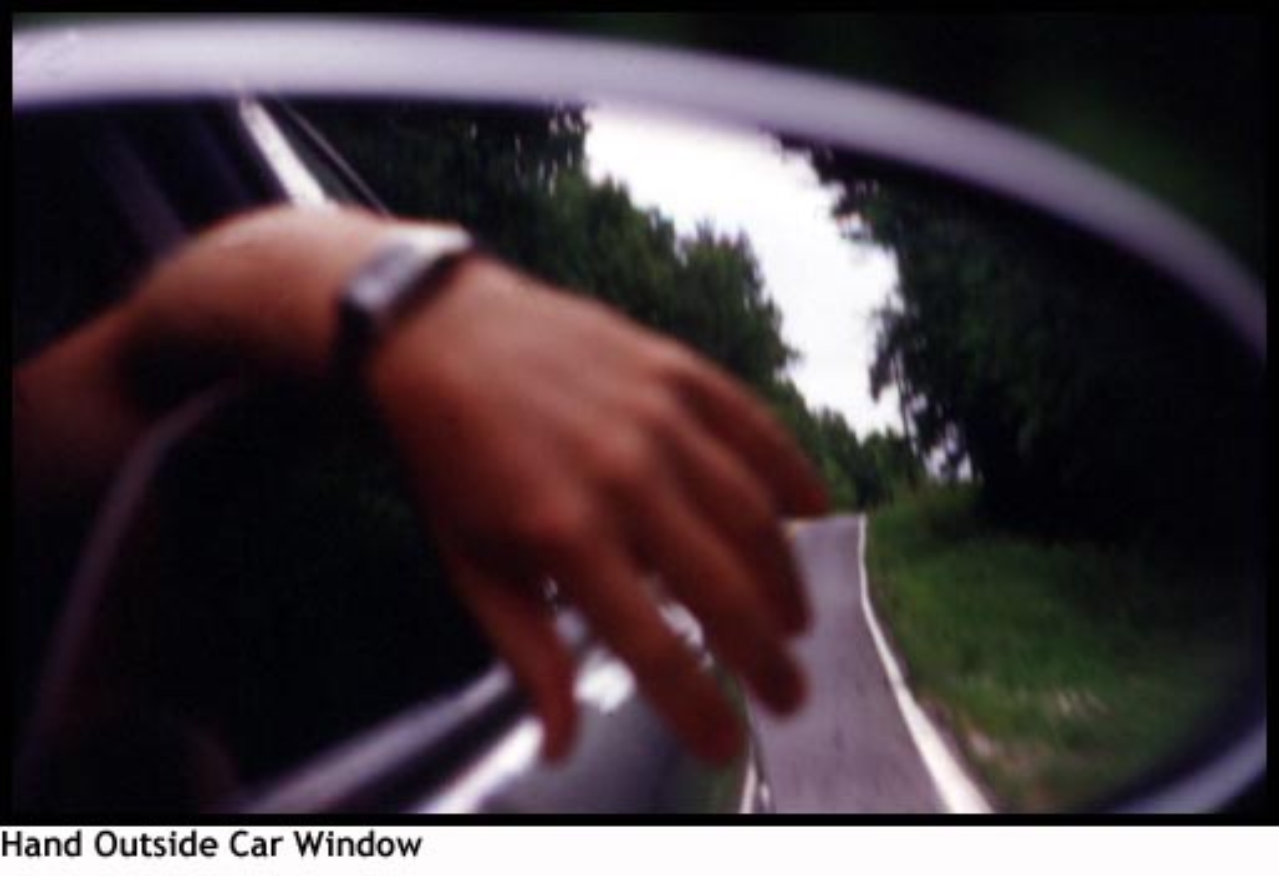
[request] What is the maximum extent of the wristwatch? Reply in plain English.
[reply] close to 6.0 cm
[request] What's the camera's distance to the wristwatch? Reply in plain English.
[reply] About 86.0 cm.
